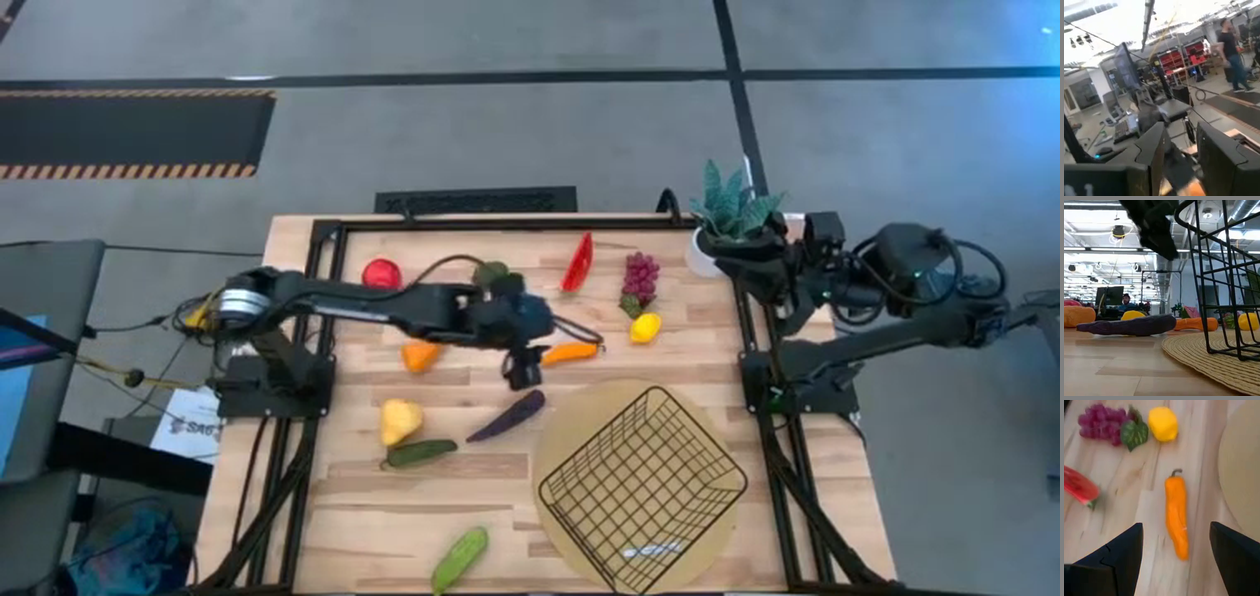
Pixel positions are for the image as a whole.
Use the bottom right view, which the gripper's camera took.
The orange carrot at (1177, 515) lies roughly 14.7 centimeters from the fingertips.
